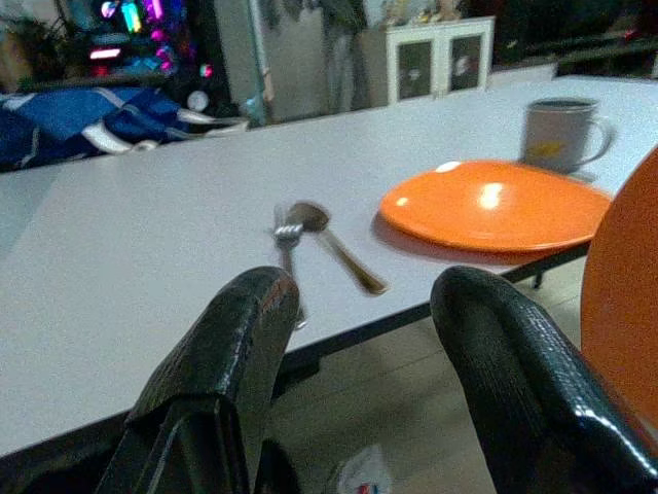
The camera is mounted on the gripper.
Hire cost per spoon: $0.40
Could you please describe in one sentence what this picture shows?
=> A gripper with two dark fingers reaches towards a table holding a fork, a spoon, a plate and a mug, with a cluttered room behind.
Camera distance of the fork seen at (287,253)? I need it in centimeters. Format: JSON
=> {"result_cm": 39}
Next, the distance between the spot at (463,210) and the spot at (327,326). I need it in centimeters. Format: JSON
=> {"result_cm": 22}
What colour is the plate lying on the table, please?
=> Bright orange
need distance the fork seen at (287,253) to the spot at (200,135)
I need it in centimeters. Format: JSON
=> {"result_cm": 65}
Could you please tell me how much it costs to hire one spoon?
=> $0.40 per spoon
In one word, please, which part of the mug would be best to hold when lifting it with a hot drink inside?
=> Handle
Between the spot at (76,116) and the spot at (354,258), which is at greater depth? Format: JSON
=> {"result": "spot at (76,116)"}
